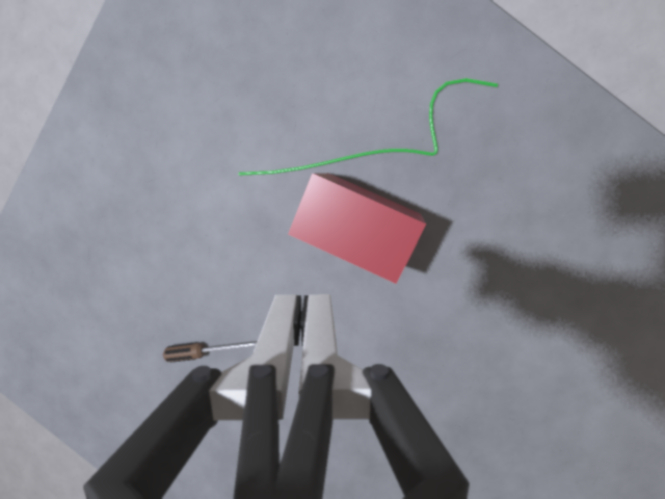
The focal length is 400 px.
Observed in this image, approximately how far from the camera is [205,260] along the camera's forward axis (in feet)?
1.37

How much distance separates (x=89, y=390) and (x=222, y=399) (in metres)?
0.48

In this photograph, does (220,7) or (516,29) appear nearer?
(516,29)

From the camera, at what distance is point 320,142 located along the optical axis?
1.225ft

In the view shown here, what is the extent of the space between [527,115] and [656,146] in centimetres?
10.6

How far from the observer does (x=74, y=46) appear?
1167mm

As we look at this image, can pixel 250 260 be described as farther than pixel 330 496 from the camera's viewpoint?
No

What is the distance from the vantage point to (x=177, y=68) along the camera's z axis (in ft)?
1.25

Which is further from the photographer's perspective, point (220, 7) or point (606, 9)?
point (606, 9)

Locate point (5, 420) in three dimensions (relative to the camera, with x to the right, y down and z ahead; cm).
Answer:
(-123.7, 64.7, 149.7)

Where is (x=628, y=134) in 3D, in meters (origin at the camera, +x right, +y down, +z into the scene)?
(0.248, -0.096, 0.331)

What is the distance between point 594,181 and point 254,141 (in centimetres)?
30.9

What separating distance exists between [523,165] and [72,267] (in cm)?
48.0

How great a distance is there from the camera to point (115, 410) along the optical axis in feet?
1.55

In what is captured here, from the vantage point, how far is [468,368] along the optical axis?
39.3 centimetres

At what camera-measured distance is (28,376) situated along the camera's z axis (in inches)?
19.10

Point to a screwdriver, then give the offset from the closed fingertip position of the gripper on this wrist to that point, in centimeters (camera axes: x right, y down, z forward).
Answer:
(194, 350), offset (-13.6, 8.7, 27.7)

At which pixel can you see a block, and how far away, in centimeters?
[356, 226], 31.1 centimeters

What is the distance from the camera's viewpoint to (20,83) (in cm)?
121.8
